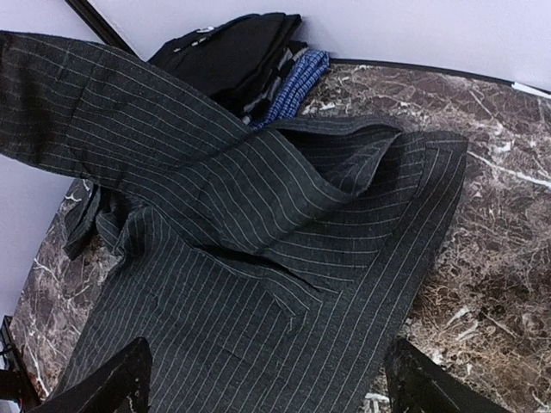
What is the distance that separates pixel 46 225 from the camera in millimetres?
543

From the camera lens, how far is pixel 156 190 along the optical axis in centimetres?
30.7

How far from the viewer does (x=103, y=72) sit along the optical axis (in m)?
0.19

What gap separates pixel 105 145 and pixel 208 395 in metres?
0.26

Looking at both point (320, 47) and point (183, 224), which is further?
point (320, 47)

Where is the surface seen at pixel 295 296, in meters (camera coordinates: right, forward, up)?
(0.025, 0.248, -0.078)

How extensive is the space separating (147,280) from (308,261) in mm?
204

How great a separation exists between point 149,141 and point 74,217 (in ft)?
1.04

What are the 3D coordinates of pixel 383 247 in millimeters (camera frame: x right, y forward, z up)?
(100, 240, -35)

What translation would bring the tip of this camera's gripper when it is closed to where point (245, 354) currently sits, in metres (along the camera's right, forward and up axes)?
(-0.020, 0.154, -0.084)

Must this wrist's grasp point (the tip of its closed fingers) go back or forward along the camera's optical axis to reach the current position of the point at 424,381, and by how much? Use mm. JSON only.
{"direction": "back", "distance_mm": 29}

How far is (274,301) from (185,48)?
1.241ft

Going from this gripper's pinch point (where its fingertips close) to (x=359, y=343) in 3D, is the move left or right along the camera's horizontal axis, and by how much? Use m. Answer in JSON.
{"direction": "right", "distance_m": 0.073}

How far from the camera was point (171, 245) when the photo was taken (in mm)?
339

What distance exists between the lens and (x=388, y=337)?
0.20 meters

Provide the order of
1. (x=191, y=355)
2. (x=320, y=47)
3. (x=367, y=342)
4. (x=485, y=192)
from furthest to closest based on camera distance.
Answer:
(x=320, y=47) > (x=191, y=355) > (x=485, y=192) > (x=367, y=342)

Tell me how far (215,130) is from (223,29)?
21.3cm

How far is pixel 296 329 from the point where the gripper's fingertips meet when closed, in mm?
154

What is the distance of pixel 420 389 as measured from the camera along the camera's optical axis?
66 millimetres

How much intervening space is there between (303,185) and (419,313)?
0.15 metres

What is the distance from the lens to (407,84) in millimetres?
320

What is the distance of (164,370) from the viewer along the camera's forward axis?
275 millimetres

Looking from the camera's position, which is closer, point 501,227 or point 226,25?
point 501,227

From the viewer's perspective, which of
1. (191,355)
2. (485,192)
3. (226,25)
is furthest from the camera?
(226,25)

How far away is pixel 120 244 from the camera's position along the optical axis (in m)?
0.34

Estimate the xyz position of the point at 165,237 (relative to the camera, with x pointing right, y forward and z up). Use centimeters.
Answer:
(-12.5, 34.7, -3.8)

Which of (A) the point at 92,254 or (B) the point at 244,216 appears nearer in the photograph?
(B) the point at 244,216
